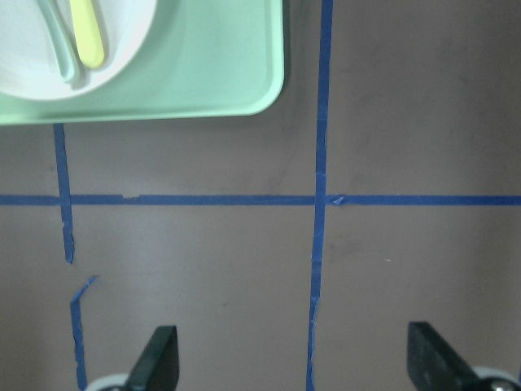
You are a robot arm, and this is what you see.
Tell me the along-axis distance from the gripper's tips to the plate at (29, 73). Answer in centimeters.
Still 18.0 centimeters.
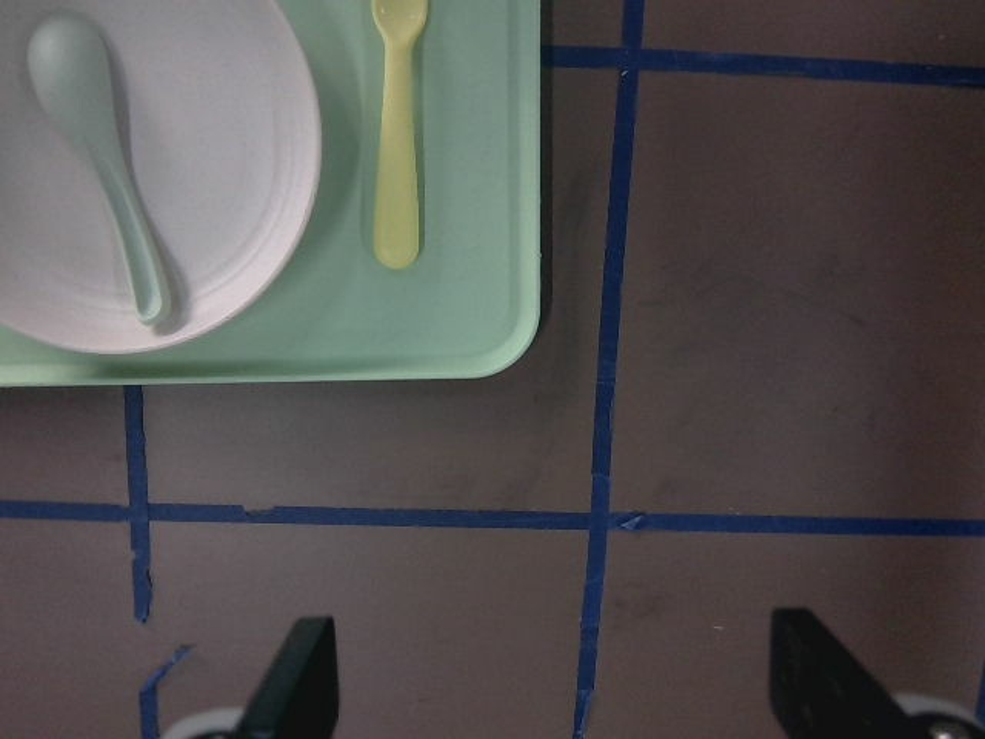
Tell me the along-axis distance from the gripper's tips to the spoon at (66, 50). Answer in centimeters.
Still 17.5 centimeters.
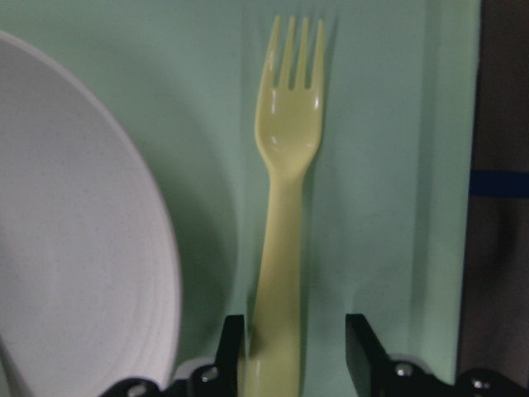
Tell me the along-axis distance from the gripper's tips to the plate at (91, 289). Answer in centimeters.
Still 0.6 centimeters.
